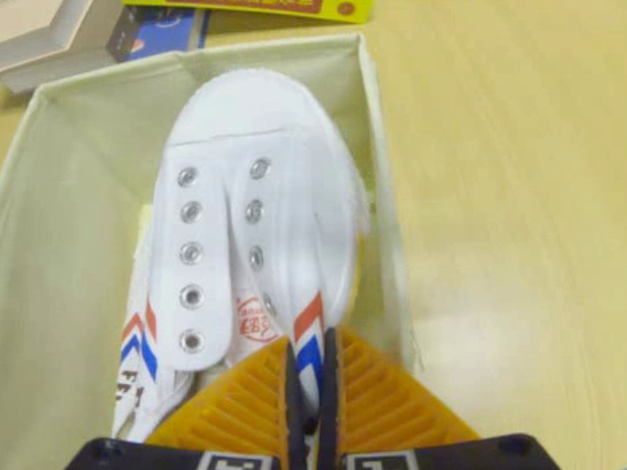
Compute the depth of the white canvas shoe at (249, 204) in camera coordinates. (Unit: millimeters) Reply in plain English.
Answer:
It's 158 millimeters away.
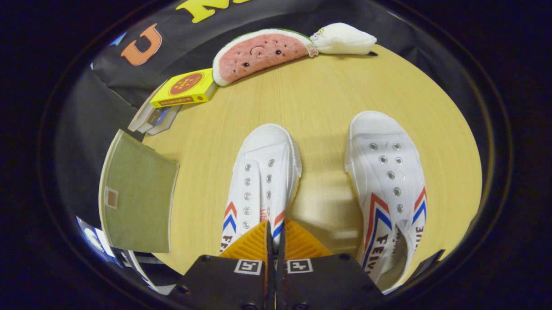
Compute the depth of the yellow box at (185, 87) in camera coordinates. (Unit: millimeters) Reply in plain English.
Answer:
It's 359 millimeters away.
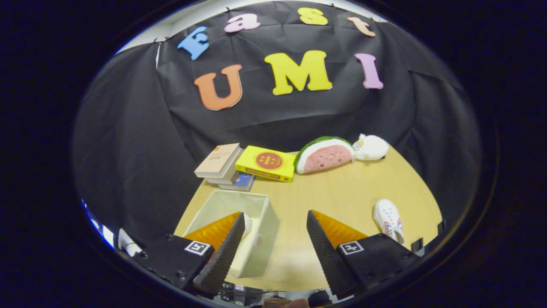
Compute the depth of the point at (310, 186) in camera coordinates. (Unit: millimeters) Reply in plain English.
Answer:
It's 568 millimeters away.
